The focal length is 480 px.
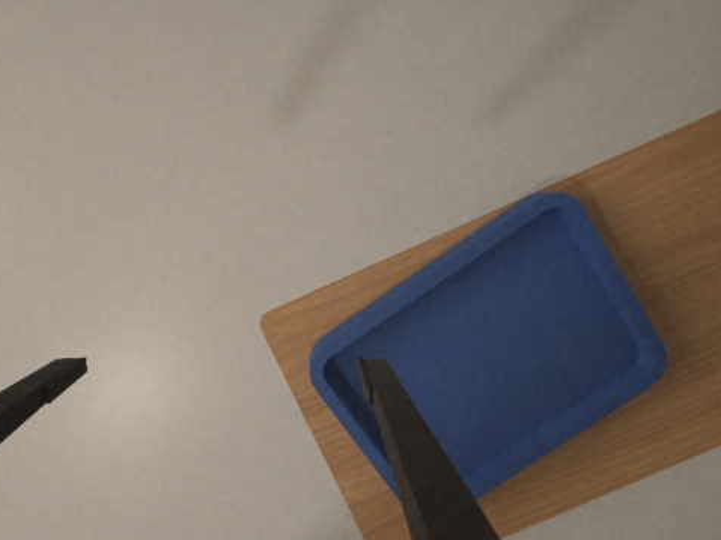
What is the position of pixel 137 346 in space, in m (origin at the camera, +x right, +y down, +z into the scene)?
(-0.134, 0.046, 0.280)

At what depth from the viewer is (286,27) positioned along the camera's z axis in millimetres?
260

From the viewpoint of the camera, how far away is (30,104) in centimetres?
24.7

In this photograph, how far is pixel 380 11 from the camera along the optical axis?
265 millimetres

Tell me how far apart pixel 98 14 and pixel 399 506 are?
1.129ft

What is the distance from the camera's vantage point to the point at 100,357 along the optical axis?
278mm

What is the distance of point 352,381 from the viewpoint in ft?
0.985

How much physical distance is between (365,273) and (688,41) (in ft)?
0.742

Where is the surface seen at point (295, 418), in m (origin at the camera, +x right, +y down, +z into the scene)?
(-0.041, 0.093, 0.303)

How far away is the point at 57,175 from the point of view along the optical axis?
0.839 feet

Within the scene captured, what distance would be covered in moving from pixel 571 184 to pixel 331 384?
0.186 metres

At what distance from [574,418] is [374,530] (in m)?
0.147

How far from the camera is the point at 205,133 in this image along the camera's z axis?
263 mm

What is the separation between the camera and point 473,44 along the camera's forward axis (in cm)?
27.6
